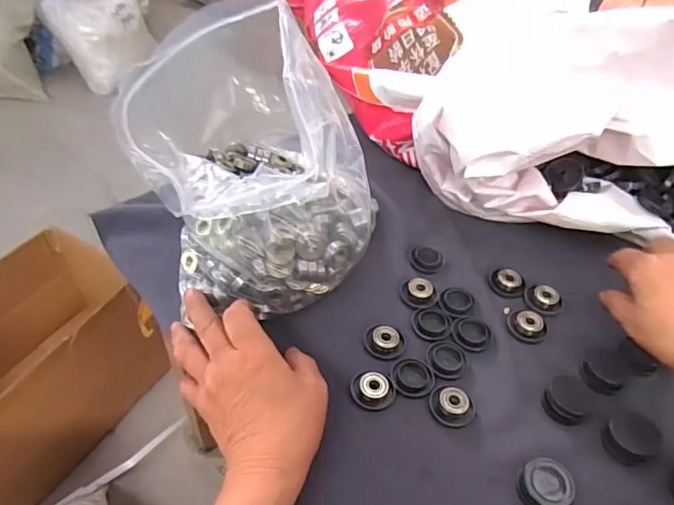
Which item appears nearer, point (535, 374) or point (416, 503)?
point (416, 503)

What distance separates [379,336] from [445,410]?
78 mm

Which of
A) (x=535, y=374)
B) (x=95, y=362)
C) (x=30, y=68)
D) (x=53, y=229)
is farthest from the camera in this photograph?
(x=30, y=68)

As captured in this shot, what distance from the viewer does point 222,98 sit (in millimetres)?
473

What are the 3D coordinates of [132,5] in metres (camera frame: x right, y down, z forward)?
(-0.667, -0.802, 1.686)

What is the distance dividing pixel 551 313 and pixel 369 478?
0.229m

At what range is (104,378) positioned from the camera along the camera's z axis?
0.772 metres

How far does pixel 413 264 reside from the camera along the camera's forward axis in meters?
0.492

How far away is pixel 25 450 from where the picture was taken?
0.666 m

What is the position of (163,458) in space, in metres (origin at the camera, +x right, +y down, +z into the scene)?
(-0.288, 0.342, 0.838)

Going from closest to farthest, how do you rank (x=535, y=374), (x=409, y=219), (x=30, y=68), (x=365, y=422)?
(x=365, y=422) → (x=535, y=374) → (x=409, y=219) → (x=30, y=68)

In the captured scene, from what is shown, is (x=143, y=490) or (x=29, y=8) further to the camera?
(x=29, y=8)

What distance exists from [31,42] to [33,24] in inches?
2.34

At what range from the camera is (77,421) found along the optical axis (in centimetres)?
74.3

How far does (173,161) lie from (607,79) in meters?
0.359

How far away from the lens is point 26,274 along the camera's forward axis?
884mm

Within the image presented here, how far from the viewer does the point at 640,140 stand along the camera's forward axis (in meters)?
0.432

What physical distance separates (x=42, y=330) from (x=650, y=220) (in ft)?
3.226

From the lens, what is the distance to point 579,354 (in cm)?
44.0

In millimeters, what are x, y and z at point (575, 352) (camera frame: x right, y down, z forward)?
(201, 84, 441)

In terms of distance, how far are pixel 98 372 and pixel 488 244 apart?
0.591 m

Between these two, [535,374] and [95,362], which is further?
[95,362]

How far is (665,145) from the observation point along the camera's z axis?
17.28 inches
